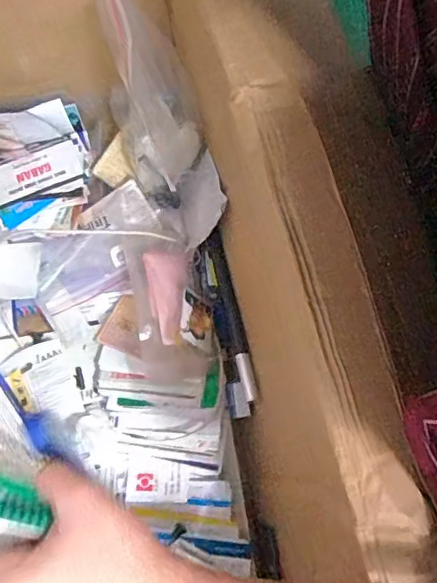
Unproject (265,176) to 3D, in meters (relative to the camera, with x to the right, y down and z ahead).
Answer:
(0.026, -0.064, 0.302)

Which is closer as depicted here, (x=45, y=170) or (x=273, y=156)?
(x=273, y=156)

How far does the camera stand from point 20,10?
384 mm

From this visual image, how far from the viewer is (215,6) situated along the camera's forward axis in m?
0.322

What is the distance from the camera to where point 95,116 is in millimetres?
532

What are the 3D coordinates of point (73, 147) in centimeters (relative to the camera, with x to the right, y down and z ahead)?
(-14.1, -14.0, 52.3)

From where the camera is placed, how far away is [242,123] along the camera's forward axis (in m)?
0.309

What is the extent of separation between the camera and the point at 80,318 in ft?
1.630

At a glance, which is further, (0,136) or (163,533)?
(0,136)

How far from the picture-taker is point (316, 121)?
31.1 cm

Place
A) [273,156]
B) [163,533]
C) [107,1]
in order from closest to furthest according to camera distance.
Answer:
1. [273,156]
2. [107,1]
3. [163,533]

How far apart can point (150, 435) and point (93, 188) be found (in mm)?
236

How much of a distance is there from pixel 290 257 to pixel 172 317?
0.601 ft

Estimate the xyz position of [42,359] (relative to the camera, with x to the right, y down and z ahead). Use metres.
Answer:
(-0.151, 0.059, 0.464)

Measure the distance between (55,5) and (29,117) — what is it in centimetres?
13.0

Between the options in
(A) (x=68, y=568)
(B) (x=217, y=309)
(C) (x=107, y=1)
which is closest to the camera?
(A) (x=68, y=568)

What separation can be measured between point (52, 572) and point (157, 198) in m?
0.324

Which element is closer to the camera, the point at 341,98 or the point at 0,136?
the point at 341,98

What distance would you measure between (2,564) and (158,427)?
8.09 inches

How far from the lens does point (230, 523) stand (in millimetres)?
442

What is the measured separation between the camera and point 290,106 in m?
0.311

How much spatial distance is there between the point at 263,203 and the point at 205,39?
0.122 metres

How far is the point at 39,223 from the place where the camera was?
0.509 meters
